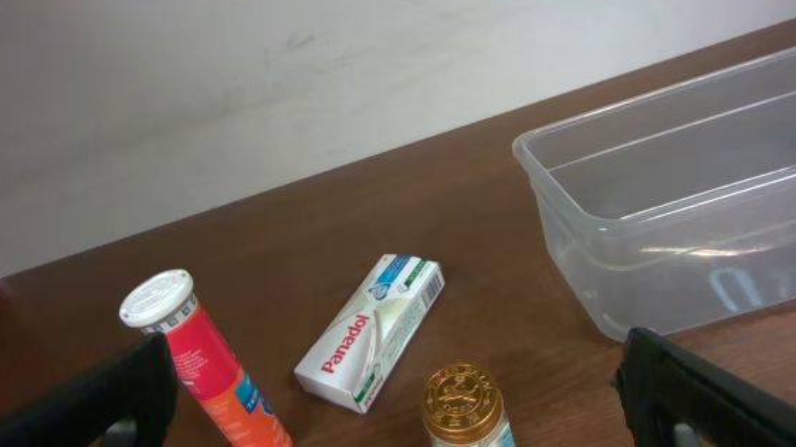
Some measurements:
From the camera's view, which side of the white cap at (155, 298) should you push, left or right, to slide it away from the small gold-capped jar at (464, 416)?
right
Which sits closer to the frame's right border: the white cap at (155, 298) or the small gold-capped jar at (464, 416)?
the small gold-capped jar
